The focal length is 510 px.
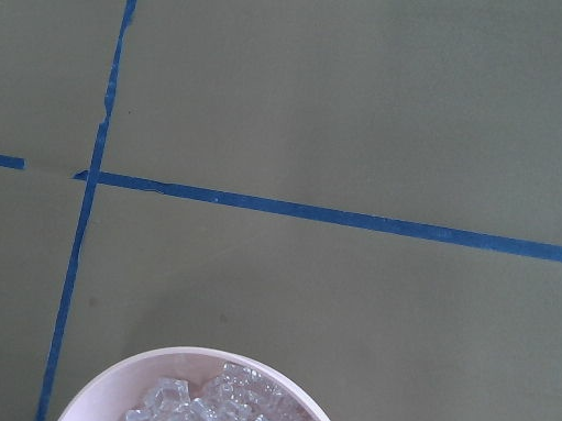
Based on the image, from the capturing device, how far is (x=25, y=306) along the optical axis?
0.424 meters

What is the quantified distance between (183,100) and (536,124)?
0.852 ft

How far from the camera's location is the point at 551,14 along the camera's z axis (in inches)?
13.95

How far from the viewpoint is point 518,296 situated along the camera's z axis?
1.104 feet

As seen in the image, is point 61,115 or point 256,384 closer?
point 256,384

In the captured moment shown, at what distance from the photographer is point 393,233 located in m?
0.360

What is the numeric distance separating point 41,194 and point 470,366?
36.6 centimetres

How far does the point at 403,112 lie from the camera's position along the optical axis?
369 millimetres

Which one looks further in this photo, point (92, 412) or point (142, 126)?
point (142, 126)

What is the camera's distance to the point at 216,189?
0.396m

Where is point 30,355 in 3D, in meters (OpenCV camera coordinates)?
(-0.211, 0.122, 0.418)

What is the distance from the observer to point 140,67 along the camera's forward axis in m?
0.426

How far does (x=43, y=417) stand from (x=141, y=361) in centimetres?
18.2

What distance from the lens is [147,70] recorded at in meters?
0.424

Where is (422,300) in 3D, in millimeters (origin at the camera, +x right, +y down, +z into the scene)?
(97, 62, 350)

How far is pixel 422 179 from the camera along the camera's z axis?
36.0cm

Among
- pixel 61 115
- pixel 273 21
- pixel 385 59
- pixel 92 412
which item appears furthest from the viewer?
pixel 61 115

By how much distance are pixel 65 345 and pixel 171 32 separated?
0.899 ft

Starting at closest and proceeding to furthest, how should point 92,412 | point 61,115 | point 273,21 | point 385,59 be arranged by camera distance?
1. point 92,412
2. point 385,59
3. point 273,21
4. point 61,115

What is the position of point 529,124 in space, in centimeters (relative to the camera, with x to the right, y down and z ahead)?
(16.6, -5.7, 34.9)

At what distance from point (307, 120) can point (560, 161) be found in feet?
0.567

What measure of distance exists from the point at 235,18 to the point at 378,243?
21.2cm

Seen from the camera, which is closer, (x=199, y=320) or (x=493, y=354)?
(x=493, y=354)
